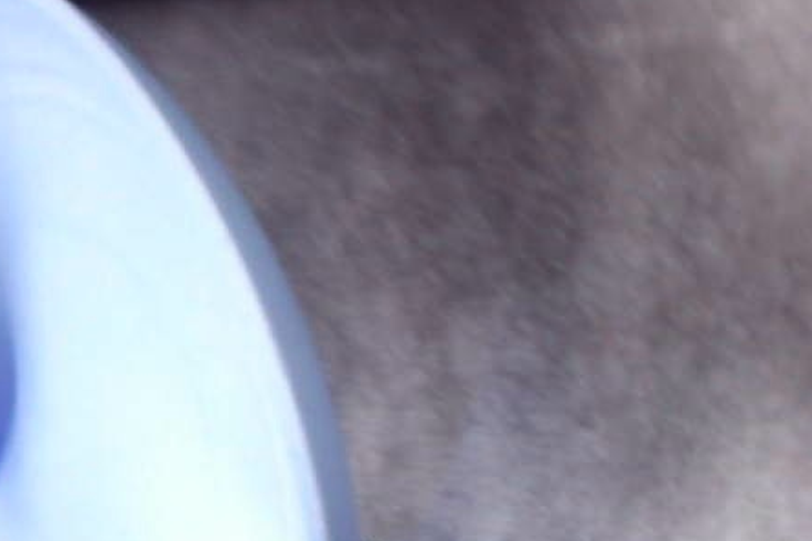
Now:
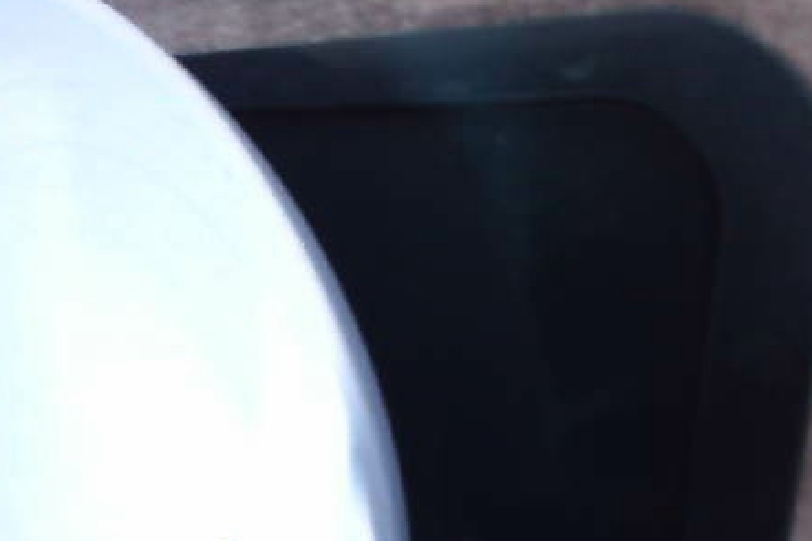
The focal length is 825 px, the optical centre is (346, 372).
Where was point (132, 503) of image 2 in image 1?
out of view
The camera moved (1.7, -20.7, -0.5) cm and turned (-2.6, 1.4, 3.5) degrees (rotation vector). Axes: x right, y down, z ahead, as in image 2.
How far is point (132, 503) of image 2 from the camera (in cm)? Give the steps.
In image 1: out of view, so can't triangulate
Depth by eye ≈ 17.8 cm
